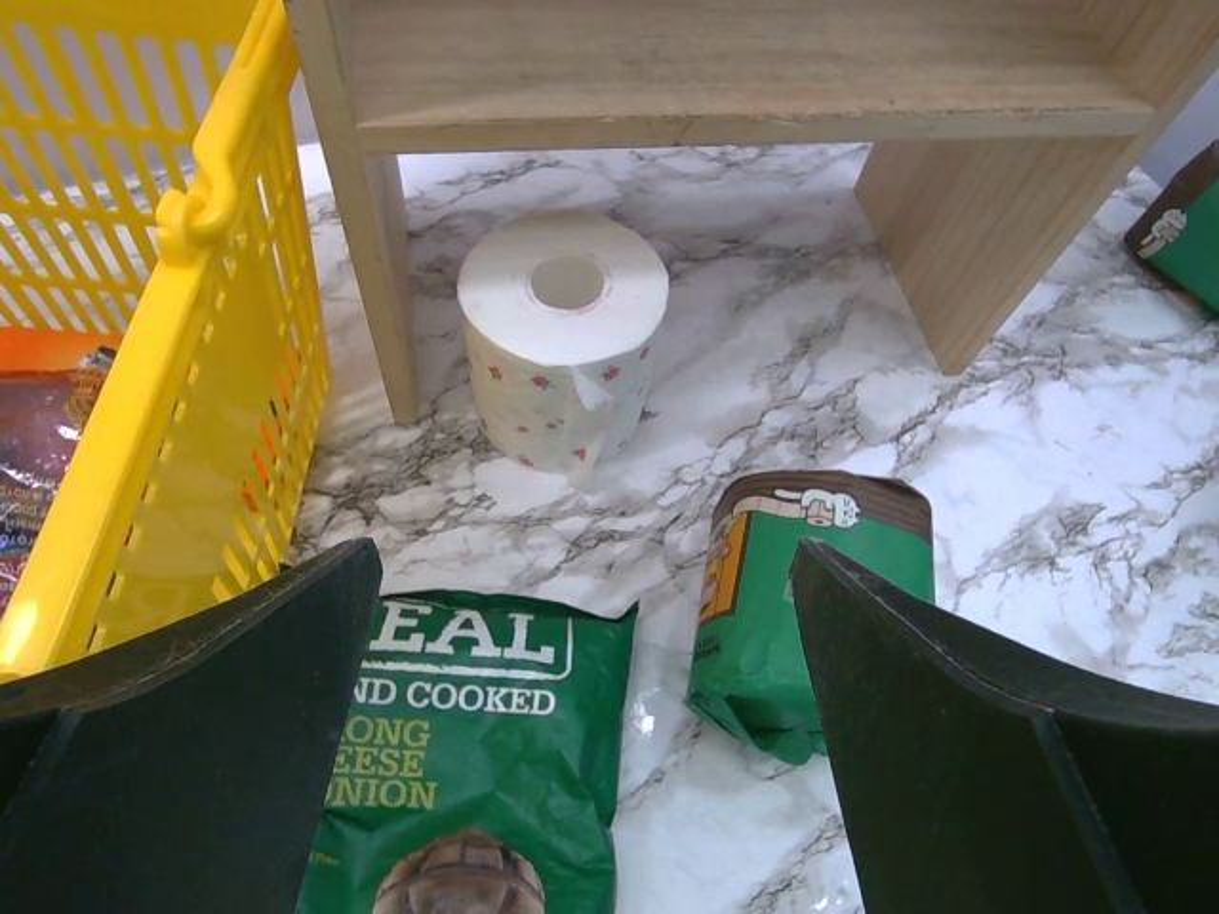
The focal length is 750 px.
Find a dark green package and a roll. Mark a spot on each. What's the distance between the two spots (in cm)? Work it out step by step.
Dark green package: pixel (484, 722), depth ≈ 34.9 cm
Roll: pixel (560, 290), depth ≈ 40.3 cm
Difference across the image ≈ 21.8 cm
Depth difference = 40.3 − 34.9 = 5.4 cm
Straight-line distance = √(difference across the image² + depth difference²) = √(21.8² + 5.4²) = 22.5 cm
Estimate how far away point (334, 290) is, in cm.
52.1
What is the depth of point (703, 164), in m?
0.629
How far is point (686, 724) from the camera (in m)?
0.400
